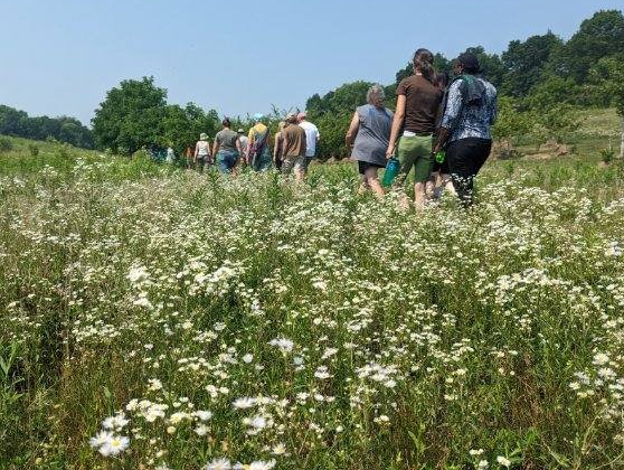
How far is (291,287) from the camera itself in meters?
4.01

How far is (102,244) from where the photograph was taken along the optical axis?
529cm

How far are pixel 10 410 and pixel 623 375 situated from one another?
3060 mm

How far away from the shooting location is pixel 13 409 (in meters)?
2.85

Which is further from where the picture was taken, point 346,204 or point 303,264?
point 346,204

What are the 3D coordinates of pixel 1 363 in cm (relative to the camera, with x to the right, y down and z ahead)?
(-170, 70, 298)

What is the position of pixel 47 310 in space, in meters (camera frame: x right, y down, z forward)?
(-1.92, 0.55, 3.94)

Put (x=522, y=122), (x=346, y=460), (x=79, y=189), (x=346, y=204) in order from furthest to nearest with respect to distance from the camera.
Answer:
(x=522, y=122) → (x=79, y=189) → (x=346, y=204) → (x=346, y=460)

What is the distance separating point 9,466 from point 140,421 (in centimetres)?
65

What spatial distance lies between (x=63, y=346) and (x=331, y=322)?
1903 millimetres

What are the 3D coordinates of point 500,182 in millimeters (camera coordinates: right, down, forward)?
(2663, -740, 7825)

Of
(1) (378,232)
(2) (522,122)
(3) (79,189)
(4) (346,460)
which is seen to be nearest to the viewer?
(4) (346,460)

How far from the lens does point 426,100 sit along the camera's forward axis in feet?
25.8

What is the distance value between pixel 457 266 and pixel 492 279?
0.33m

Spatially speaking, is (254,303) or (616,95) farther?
(616,95)

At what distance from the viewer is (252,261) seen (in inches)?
191

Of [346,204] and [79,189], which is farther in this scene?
[79,189]

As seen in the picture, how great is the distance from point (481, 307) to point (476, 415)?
1.50 metres

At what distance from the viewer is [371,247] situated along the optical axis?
4994mm

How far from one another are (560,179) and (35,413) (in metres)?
10.4

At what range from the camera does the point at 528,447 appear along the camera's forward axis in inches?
100

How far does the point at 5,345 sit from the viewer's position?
3494 mm

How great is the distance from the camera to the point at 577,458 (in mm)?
2087
